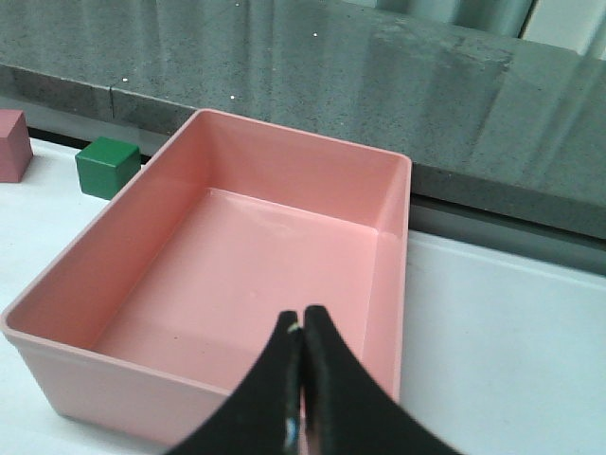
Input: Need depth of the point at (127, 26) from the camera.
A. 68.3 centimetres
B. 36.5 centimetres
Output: A.
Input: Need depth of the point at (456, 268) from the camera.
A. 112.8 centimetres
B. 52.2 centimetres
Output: B.
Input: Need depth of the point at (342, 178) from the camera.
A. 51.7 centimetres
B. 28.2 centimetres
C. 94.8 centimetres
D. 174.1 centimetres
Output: A.
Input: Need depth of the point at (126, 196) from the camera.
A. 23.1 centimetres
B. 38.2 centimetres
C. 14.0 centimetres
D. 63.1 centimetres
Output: B.
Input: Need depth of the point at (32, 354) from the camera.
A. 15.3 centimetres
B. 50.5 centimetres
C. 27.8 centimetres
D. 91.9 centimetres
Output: C.
